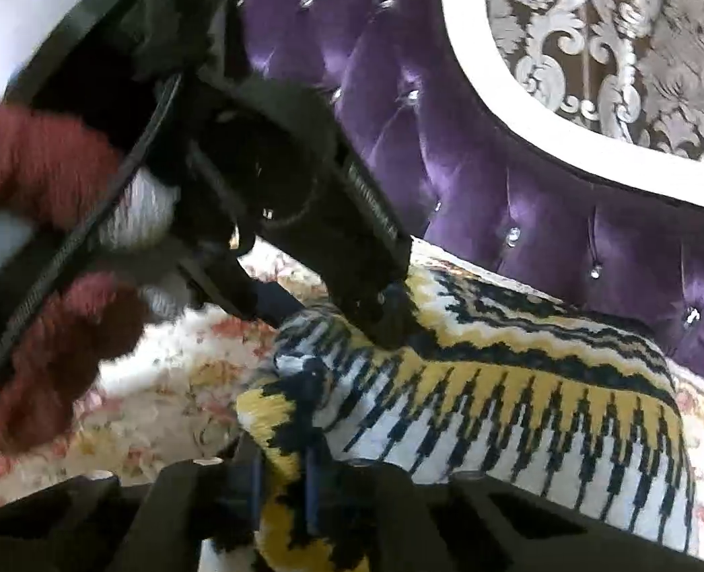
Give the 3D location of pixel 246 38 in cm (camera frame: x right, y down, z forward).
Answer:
(-12.3, -31.6, 56.6)

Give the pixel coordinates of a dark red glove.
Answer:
(44, 368)

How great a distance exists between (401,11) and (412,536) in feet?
1.89

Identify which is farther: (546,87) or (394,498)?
(546,87)

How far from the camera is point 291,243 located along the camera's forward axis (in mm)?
162

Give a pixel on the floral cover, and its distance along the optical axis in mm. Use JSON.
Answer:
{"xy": [145, 395], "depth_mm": 240}

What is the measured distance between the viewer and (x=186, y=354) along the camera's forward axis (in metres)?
0.28

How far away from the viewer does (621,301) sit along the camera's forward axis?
390 mm

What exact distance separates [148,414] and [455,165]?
0.39 meters

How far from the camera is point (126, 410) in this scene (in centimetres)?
22.7

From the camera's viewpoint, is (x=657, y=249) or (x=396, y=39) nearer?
(x=657, y=249)

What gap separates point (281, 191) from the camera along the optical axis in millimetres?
143

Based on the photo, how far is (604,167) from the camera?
16.49 inches

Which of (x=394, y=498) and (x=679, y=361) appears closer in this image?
(x=394, y=498)

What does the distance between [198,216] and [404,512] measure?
0.369 ft

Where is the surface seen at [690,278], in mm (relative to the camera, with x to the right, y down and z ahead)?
(281, -12, 342)

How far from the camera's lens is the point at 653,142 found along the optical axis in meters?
0.41

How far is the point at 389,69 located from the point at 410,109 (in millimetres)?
55

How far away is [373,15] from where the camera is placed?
525 mm
